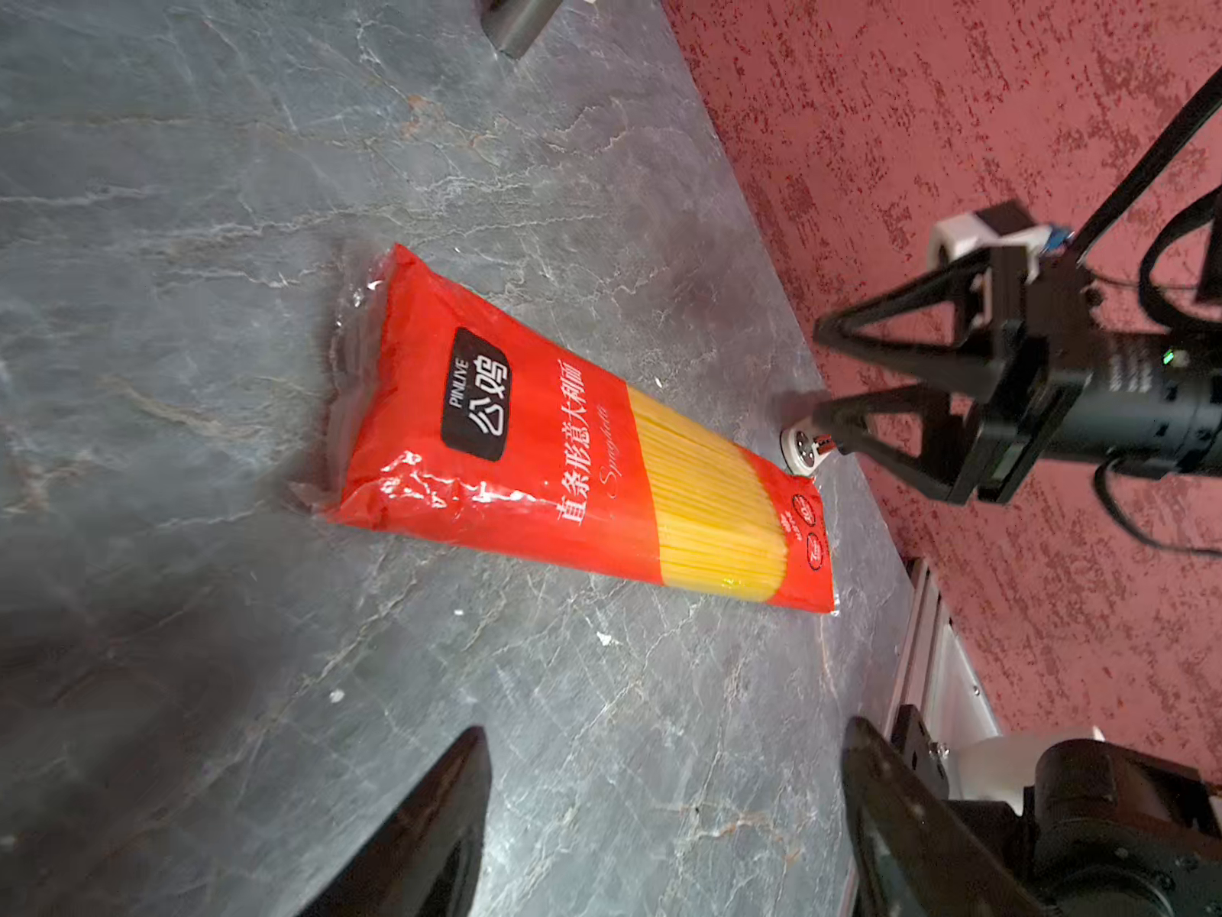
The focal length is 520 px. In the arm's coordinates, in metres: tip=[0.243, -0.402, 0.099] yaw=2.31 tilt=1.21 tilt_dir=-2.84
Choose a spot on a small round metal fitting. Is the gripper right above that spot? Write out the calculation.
Small round metal fitting: pixel (804, 453)
Going straight down, the gripper lands at: (423, 769)
Error right in the image ≈ 0.246 m
Error up in the image ≈ 0.202 m
Image right, in the arm's axes = (cos(yaw), sin(yaw)) = (cos(2.31), sin(2.31)) = (-0.674, 0.739)
Image up, in the arm's axes = (-sin(yaw), cos(yaw)) = (-0.739, -0.674)
Move = error right × image right + error up × image up = 0.246 × (-0.674, 0.739) + 0.202 × (-0.739, -0.674) = (-0.315, 0.046) m
New position = tip + move = (0.243, -0.402) + (-0.315, 0.046) = (-0.072, -0.356) m
Length of the move = √((-0.315)² + 0.046²) = 0.318 m
Lined up (within 0.02 m)? 0.318 ≥ 0.02, so no
